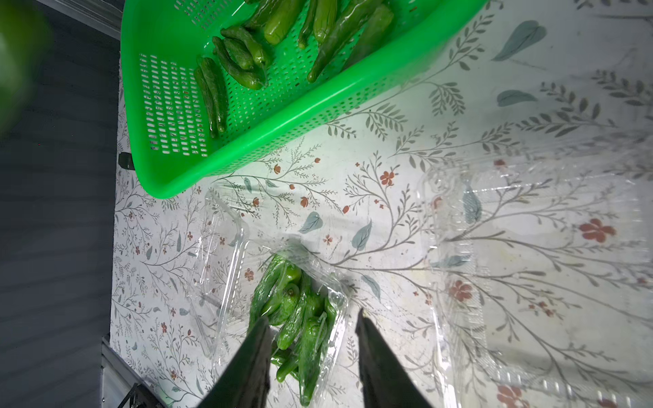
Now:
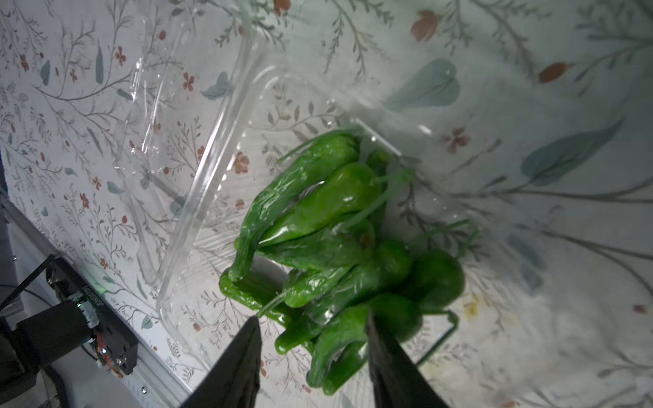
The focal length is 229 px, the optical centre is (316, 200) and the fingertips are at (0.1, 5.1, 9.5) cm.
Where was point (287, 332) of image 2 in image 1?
[282, 366]
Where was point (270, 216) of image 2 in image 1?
[263, 297]
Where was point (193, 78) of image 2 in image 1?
[224, 238]
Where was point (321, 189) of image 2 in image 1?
[278, 276]
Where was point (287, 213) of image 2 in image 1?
[271, 295]
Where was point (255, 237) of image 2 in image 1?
[258, 311]
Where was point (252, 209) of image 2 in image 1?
[254, 296]
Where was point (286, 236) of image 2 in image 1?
[274, 308]
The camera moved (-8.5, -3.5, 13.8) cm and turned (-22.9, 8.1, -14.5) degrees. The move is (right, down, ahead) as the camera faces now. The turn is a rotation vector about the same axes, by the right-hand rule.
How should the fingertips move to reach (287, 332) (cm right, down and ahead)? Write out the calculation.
Same point in image 1: (282, 366)
Lens distortion: small
Without the rotation = (282, 366) rotated by (22.9, -8.1, 14.5) degrees = (231, 242)
Disparity in y = 242 − 332 = -90 px
Pixels from centre = 242 − 200 = 42 px
Depth = (focal length × move down − pixels from centre × move ahead) ÷ disparity = (229 × (-3.5) − 42 × 13.8) ÷ (-90) = (-801.5 − 579.6) ÷ (-90) = -1381.1 ÷ (-90) = 15.3 cm
Right of the camera ≈ -1.9 cm
Down from the camera ≈ 8.3 cm
From the fingertips = (right, down, depth) − fingertips = (-1.9, 8.3, 15.3) − (0.1, 5.1, 9.5) = (-2.0, 3.2, 5.8) cm
Is that point where the fingertips would close? no
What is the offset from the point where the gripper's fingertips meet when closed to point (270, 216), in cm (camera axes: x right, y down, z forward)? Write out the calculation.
Same point in image 1: (263, 297)
Lens distortion: small
Without the rotation = (263, 297) rotated by (22.9, -8.1, 14.5) degrees = (221, 183)
Disparity in x = 221 − 270 = -49 px
Pixels from centre = 221 − 316 = -95 px
Depth = (focal length × move right − pixels from centre × move ahead) ÷ disparity = (229 × (-8.5) − (-95) × 13.8) ÷ (-49) = (-1946.5 − (-1311)) ÷ (-49) = -635.5 ÷ (-49) = 13.0 cm
Right of the camera = (x − centre x) × depth ÷ focal length = (270 − 316) × 13.0 ÷ 229 = -2.6 cm
Down from the camera = (y − centre y) × depth ÷ focal length = (216 − 200) × 13.0 ÷ 229 = 0.9 cm
From the fingertips = (right, down, depth) − fingertips = (-2.6, 0.9, 13.0) − (0.1, 5.1, 9.5) = (-2.7, -4.2, 3.5) cm
Is that point where the fingertips would close? no
